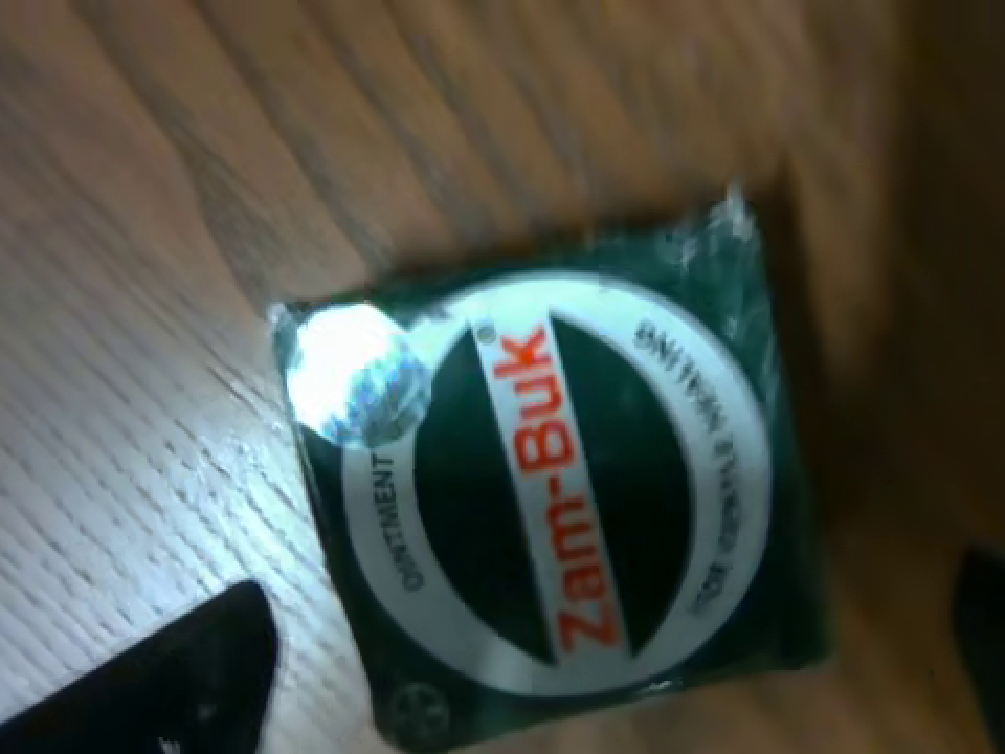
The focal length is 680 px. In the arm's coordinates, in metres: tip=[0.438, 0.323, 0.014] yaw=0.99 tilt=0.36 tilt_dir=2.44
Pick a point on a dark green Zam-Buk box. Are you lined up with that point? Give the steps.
Dark green Zam-Buk box: pixel (555, 503)
Where the gripper would land: (591, 623)
Error right in the picture ≈ -0.005 m
Error up in the picture ≈ 0.020 m
Picture right, in the arm's axes = (cos(yaw), sin(yaw)) = (cos(0.99), sin(0.99)) = (0.549, 0.836)
Picture up, in the arm's axes = (-sin(yaw), cos(yaw)) = (-0.836, 0.549)
Move = error right × picture right + error up × picture up = -0.005 × (0.549, 0.836) + 0.020 × (-0.836, 0.549) = (-0.019, 0.007) m
Goal = tip + move = (0.438, 0.323) + (-0.019, 0.007) = (0.419, 0.330) m
Length of the move = √((-0.019)² + 0.007²) = 0.02025 m
Lined up (within 0.02 m)? 0.02025 ≥ 0.02, so no
